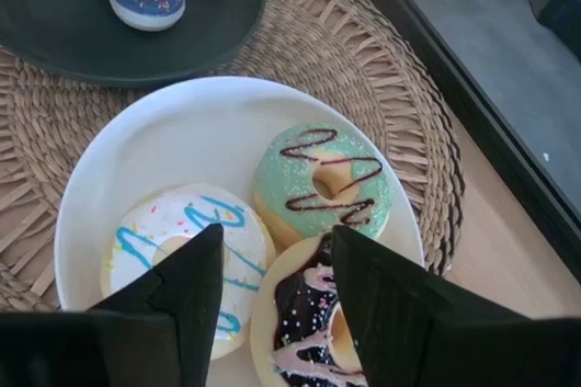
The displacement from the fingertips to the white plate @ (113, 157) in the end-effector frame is 3.2 inches to the left, 0.2 inches up and 3.5 inches forward.
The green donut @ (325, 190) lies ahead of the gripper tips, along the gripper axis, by 3.8 inches.
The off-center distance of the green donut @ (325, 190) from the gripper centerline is 1.4 inches to the right.
